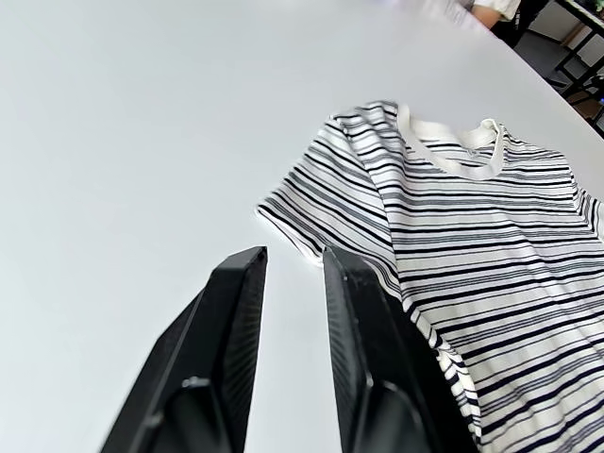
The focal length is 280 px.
Which is nearest the camera out of point (359, 212) and point (487, 167)? Point (359, 212).
Point (336, 162) is how far from the camera (mm)? 232 millimetres.
Distance from camera: which is greater, point (563, 216) or point (524, 421)? Point (563, 216).
Point (366, 242) to point (563, 216), how far (mm)? 266 millimetres.
Quick one: depth of point (366, 242) (mm)? 199 millimetres.
How far does point (306, 180) lie from the point of view of this shot (mm)? 213 millimetres.
How far off is point (306, 180) from point (336, 162) (mm)? 36 millimetres.
